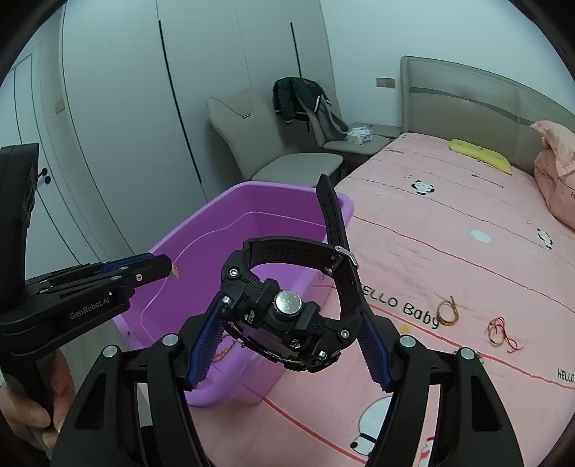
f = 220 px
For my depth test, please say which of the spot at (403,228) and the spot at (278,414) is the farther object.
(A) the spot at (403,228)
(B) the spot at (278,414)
A

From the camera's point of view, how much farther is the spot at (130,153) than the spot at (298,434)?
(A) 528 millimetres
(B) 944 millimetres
A

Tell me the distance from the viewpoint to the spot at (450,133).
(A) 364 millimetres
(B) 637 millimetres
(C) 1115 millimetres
C

